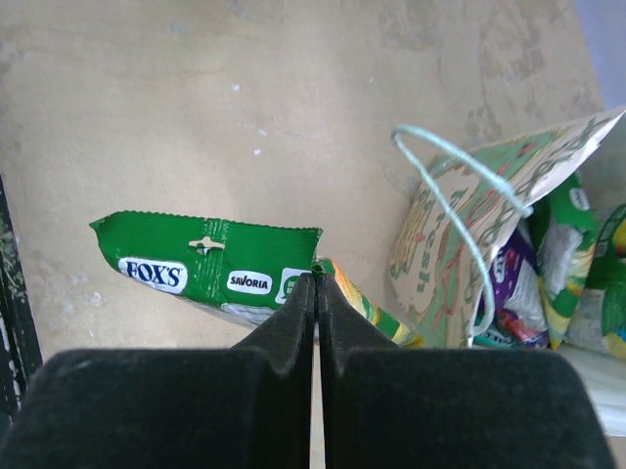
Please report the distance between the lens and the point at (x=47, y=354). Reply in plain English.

The point at (x=47, y=354) sits about 33.7 cm away.

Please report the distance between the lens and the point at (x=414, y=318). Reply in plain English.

The point at (x=414, y=318) sits about 29.6 cm away.

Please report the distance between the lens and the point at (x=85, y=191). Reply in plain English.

The point at (x=85, y=191) sits about 35.7 cm away.

